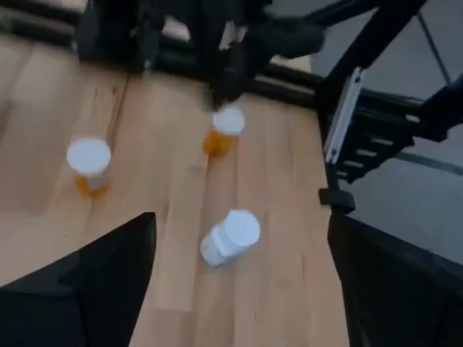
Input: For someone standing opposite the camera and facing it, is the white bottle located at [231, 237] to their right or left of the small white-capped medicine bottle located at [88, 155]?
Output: Left
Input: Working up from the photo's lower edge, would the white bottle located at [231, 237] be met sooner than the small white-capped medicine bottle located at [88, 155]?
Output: Yes
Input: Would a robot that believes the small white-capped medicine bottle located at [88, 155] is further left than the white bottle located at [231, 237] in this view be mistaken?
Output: No
